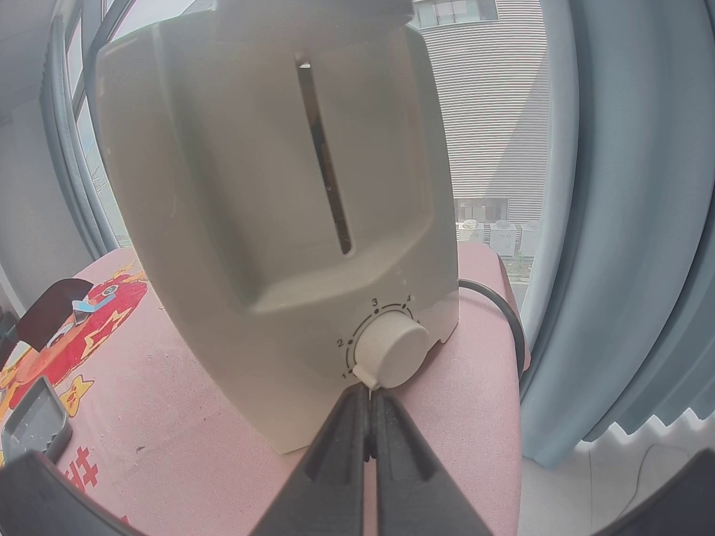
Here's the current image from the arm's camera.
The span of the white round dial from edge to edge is 2.9 cm.
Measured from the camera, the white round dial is 8.1 cm away.
